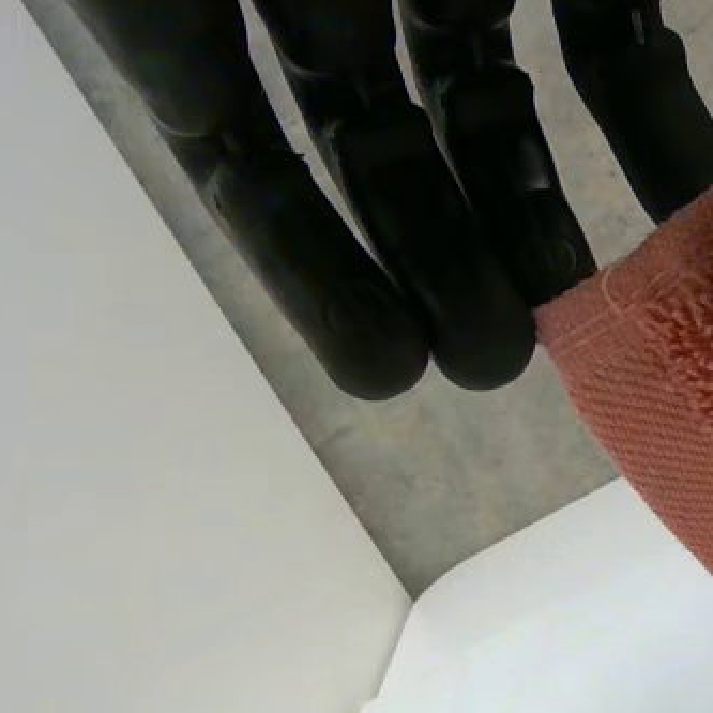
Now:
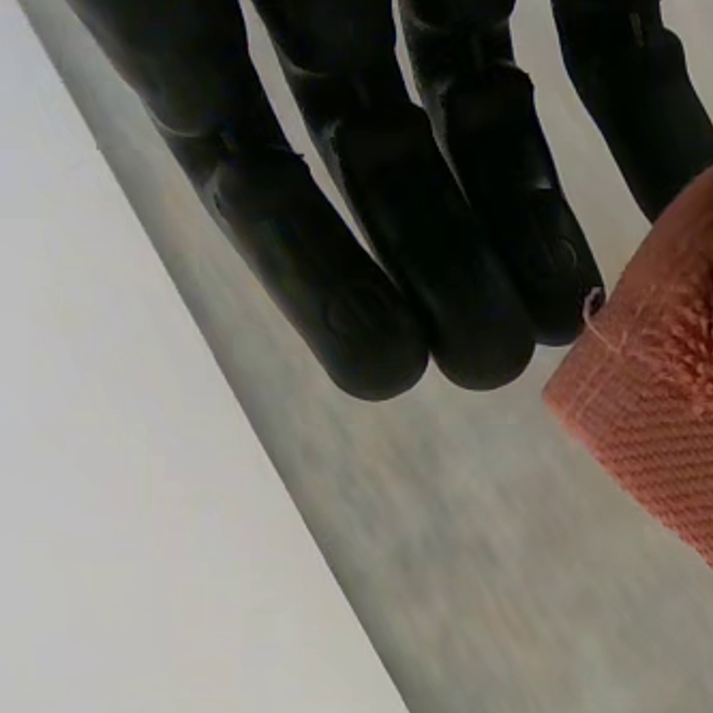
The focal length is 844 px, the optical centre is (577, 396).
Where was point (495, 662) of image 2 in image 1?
hidden
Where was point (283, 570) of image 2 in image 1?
[94, 206]
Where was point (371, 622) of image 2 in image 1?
[212, 281]
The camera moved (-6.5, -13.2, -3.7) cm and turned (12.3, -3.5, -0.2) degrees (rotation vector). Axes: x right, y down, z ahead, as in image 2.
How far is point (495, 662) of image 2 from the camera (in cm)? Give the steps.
Same point in image 1: hidden, so can't triangulate
Depth by eye ≈ 66.9 cm
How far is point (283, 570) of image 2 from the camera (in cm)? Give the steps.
Same point in image 1: (94, 206)
Lens distortion: small
With the camera's turn undone = (94, 206) rotated by (-12.3, 3.5, 0.2) degrees = (171, 392)
Disparity in y = 392 - 570 = -178 px
Pixels from centre = 392 - 396 = -4 px
Depth = (focal length * move down - pixels from centre * move ahead) / disparity = (844 * (-13.2) - (-4) * (-3.7)) / (-178) = (-11140.8 - 14.8) / (-178) = -11155.6 / (-178) = 62.7 cm
